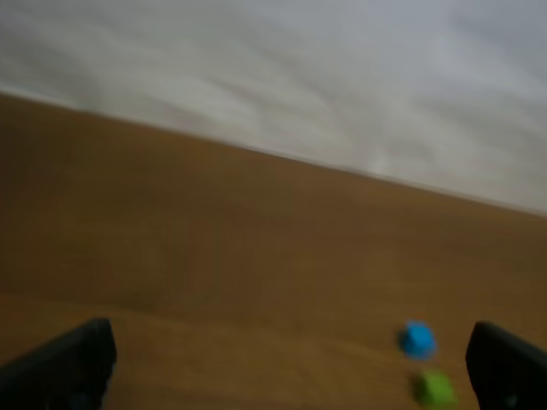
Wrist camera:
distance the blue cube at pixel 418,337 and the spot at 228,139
Roughly 47.0 centimeters.
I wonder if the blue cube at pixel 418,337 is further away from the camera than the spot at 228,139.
No.
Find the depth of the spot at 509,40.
Roughly 57.2 centimeters.
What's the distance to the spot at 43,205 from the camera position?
Roughly 45.7 centimeters.
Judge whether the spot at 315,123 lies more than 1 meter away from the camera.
No.
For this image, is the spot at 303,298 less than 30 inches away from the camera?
Yes.
